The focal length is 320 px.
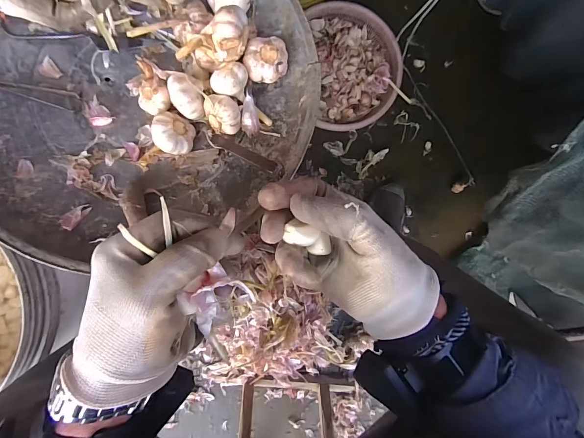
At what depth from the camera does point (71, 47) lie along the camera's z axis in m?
0.378

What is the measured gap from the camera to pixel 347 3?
68.2cm

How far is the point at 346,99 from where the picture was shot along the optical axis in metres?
0.702

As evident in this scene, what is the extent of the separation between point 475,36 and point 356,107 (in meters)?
0.330

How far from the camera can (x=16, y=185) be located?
35.0cm

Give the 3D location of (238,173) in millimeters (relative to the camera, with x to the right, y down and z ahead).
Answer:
(-63, -54, 381)

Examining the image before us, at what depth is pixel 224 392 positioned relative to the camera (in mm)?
743

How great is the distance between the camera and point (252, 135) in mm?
385

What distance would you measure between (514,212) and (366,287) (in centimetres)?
37.5

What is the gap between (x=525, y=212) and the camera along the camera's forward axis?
1.575 ft

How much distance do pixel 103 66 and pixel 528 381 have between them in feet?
1.774

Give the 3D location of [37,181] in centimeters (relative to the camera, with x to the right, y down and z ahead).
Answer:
(-28.4, -4.2, 36.0)

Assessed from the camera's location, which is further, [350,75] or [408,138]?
[408,138]

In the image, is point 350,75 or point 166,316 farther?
point 350,75

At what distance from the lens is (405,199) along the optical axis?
2.600ft

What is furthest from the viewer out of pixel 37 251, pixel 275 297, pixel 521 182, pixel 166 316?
pixel 275 297

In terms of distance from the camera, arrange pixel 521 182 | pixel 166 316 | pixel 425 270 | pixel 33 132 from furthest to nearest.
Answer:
pixel 521 182 > pixel 33 132 > pixel 425 270 > pixel 166 316

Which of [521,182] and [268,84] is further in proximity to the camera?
[521,182]

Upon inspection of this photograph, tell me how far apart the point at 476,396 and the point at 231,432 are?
0.673 metres

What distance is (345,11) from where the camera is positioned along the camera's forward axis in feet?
2.258

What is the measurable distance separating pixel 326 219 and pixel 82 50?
14.56 inches

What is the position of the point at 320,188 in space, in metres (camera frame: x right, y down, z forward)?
(0.023, -0.025, 0.267)

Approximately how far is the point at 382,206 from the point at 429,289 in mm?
536
